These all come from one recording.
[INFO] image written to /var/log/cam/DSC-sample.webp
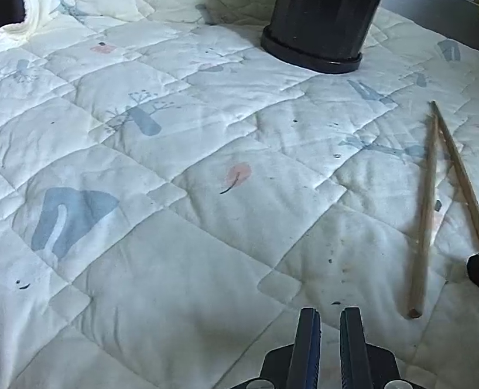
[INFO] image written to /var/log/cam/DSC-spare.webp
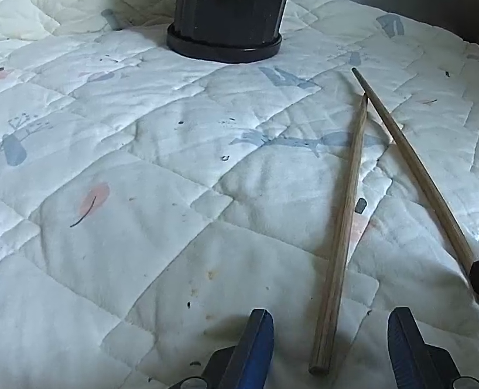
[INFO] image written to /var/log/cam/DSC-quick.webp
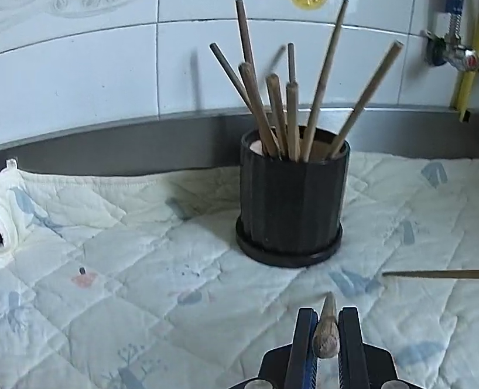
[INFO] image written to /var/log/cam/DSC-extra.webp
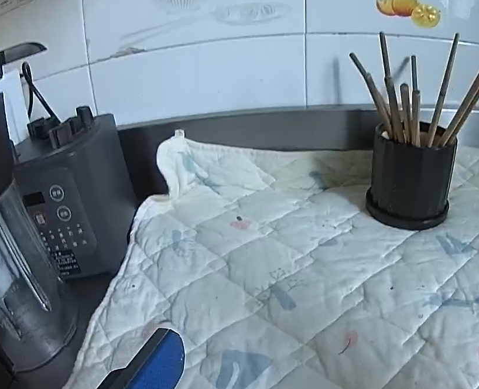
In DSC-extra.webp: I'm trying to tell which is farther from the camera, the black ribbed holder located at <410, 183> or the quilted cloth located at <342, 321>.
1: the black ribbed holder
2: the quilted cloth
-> 1
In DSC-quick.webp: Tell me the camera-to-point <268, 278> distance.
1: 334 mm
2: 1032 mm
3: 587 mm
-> 1
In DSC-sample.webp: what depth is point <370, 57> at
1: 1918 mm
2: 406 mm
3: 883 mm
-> 2
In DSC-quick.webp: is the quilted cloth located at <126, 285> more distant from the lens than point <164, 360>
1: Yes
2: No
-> 1
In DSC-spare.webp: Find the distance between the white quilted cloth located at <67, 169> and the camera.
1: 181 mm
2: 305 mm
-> 1
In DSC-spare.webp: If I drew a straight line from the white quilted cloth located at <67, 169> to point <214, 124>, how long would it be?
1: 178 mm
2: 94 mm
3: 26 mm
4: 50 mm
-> 2
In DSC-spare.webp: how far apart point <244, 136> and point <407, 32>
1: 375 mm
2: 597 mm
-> 1
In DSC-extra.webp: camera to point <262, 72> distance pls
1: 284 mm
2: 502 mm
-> 2
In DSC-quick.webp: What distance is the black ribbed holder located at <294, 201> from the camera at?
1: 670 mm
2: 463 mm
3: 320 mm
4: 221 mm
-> 3
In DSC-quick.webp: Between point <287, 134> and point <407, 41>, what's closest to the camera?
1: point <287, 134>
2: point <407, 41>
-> 1
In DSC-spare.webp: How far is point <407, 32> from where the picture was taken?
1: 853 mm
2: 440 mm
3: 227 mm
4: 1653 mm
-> 2
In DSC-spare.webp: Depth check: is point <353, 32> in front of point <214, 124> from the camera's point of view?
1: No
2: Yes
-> 1
